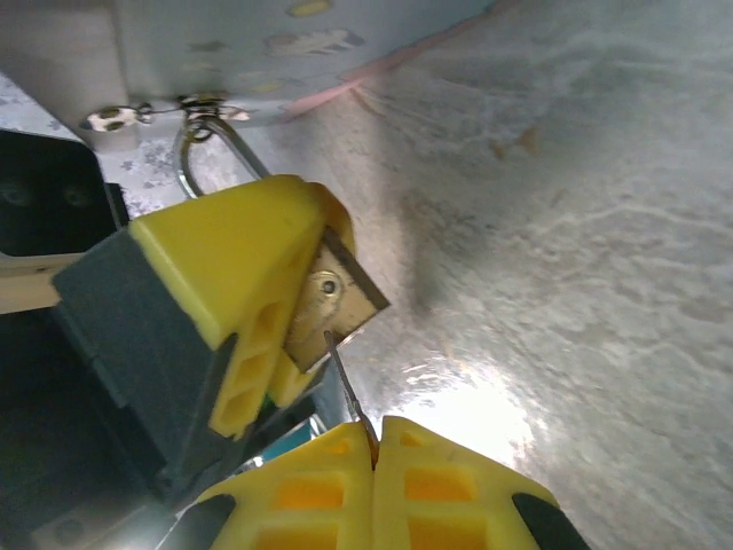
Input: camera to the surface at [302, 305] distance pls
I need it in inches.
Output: The camera is 3.7 in from the surface at [302, 305].
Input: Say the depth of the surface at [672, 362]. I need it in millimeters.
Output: I'd say 63 mm.
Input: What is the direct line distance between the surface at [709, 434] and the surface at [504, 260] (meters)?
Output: Estimated: 0.043 m.
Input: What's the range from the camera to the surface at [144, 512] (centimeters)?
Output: About 9.8 cm from the camera.
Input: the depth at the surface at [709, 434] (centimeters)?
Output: I'd say 6.1 cm.
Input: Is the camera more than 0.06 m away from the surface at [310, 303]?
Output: Yes
